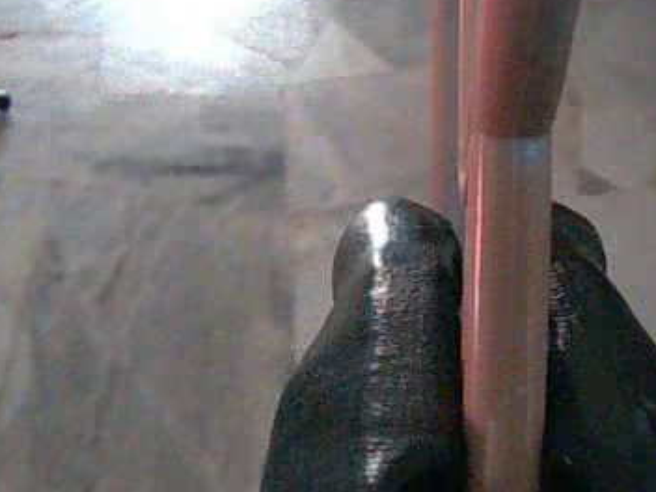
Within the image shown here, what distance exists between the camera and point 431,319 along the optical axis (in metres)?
0.067

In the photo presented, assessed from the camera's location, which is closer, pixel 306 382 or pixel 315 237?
pixel 306 382

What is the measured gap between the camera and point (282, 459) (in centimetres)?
6.4

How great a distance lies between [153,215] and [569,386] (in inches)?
38.04

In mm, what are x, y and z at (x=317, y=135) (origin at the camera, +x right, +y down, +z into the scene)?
(-13, -158, 1073)

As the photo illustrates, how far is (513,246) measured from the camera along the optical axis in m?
0.059

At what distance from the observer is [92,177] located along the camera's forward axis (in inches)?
40.74

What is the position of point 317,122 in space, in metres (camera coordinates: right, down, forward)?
(-0.014, -0.179, 1.090)

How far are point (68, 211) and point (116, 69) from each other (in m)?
0.281

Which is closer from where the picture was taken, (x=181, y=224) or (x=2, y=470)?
(x=2, y=470)

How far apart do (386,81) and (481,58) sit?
1112 mm

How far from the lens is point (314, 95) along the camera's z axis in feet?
3.688

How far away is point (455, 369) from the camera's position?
0.208 ft

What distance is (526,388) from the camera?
5.9cm

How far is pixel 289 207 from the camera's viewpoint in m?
0.993

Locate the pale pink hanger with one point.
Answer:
(511, 28)

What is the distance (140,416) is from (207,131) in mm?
421

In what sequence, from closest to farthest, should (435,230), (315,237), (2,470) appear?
1. (435,230)
2. (2,470)
3. (315,237)
